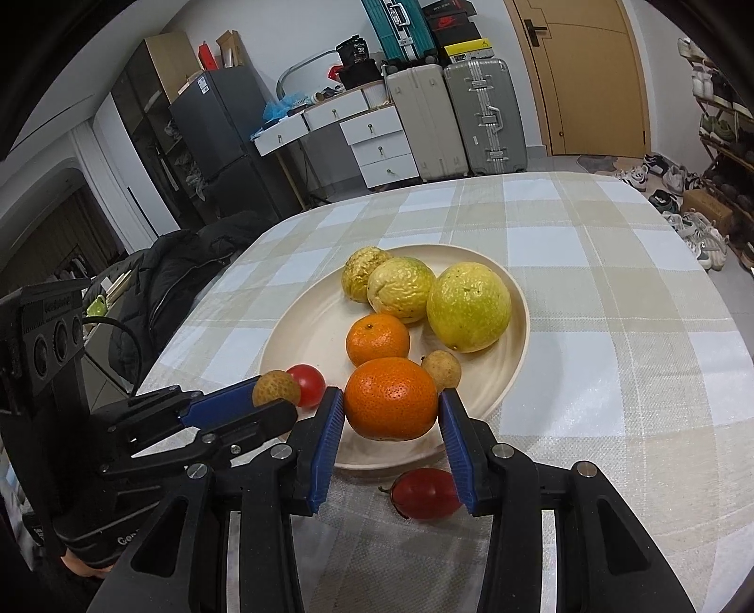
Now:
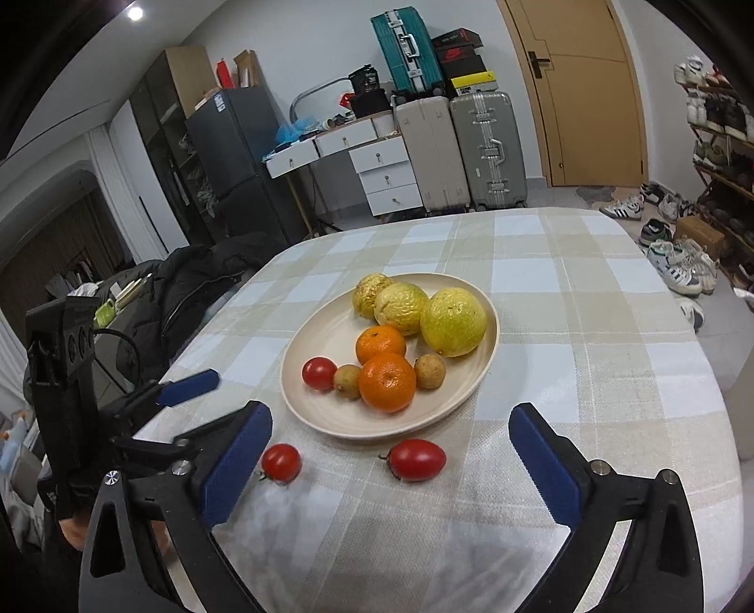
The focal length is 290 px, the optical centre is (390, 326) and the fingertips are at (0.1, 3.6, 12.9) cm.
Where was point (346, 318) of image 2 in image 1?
[336, 301]
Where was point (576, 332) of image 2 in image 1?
[613, 318]
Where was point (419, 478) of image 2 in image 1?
[432, 517]
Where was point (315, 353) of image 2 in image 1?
[298, 352]
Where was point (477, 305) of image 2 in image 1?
[500, 286]
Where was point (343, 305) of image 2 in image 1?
[332, 287]
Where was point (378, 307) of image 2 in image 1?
[372, 289]
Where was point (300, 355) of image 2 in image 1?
[283, 350]
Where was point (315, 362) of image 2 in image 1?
[297, 372]
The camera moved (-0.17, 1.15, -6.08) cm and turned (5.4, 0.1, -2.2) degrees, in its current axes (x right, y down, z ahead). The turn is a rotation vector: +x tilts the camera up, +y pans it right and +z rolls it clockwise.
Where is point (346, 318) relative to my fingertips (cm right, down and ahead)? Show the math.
In image 1: (336, 301)
Lens distortion: small
Corrected for the turn = (336, 301) rotated by (-5.4, -0.1, 2.2) degrees = (336, 326)
Shift in x = 336 - 346 = -10 px
Pixels from centre = 336 - 390 = -54 px
Depth = (focal length * move right - pixels from centre * move ahead) / shift = (290 * (-0.17) - (-54) * (-6.08)) / (-10) = (-49.3 - 328.32) / (-10) = -377.62 / (-10) = 37.8 cm
Right of the camera: about -5.7 cm
Down from the camera: about -1.2 cm
Offset = (right, down, depth) - fingertips = (-5.7, -1.2, 37.8) - (0.1, 3.6, 12.9) = (-5.8, -4.8, 24.9) cm
Is that point where the fingertips would close? no
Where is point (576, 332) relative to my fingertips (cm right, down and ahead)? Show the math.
In image 1: (613, 318)
Lens distortion: too large to triangulate
Depth: about 25.1 cm
Right of the camera: about 18.9 cm
Down from the camera: about 0.6 cm
Offset = (right, down, depth) - fingertips = (18.9, 0.6, 25.1) - (0.1, 3.6, 12.9) = (18.8, -3.0, 12.2) cm
Is that point where the fingertips would close? no
